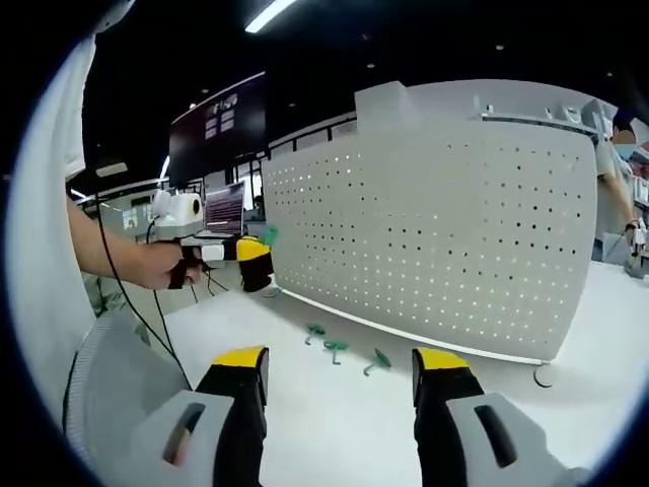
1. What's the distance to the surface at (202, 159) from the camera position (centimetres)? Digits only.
70.0
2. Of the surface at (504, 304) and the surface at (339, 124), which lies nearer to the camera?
surface at (504, 304)
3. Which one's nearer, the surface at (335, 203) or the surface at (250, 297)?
surface at (335, 203)
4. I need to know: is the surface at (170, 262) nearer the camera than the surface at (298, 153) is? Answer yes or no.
Yes
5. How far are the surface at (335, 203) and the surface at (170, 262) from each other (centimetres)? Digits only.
30.7
